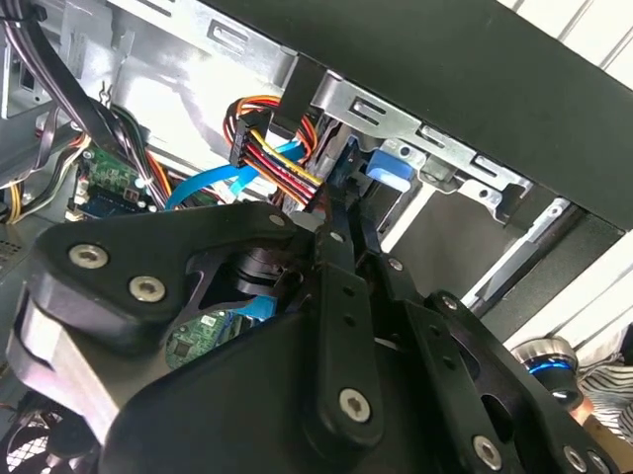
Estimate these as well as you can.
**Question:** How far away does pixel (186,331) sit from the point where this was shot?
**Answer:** Roughly 398 millimetres.

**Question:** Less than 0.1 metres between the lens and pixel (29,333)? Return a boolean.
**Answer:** True

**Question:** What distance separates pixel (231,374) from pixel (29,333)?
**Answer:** About 39 millimetres, straight-line.

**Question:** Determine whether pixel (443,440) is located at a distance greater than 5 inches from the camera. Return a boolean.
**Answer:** False

